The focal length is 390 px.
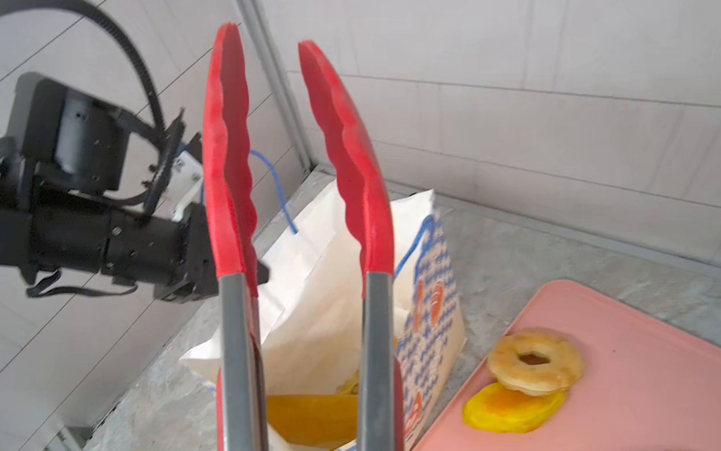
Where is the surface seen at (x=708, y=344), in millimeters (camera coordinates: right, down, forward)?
(409, 136, 499)

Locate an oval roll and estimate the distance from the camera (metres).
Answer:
(513, 408), 0.459 metres

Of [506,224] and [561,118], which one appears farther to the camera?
[506,224]

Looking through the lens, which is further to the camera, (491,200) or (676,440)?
(491,200)

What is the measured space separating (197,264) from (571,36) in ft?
1.581

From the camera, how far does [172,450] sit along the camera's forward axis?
554mm

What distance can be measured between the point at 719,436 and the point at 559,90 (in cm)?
41.1

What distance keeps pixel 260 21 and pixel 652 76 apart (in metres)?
0.596

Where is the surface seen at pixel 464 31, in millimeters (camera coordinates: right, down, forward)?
(131, -230, 580)

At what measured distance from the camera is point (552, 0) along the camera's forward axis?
1.658 feet

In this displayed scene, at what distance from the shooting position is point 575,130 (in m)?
0.582

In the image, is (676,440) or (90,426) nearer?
(676,440)

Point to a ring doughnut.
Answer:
[536,362]

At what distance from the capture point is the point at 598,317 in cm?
55.2

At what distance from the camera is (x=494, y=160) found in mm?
682

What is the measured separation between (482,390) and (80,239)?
46.0 centimetres

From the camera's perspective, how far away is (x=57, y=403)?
0.600m

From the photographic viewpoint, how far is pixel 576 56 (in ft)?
1.735

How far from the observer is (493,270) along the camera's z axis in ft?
2.109
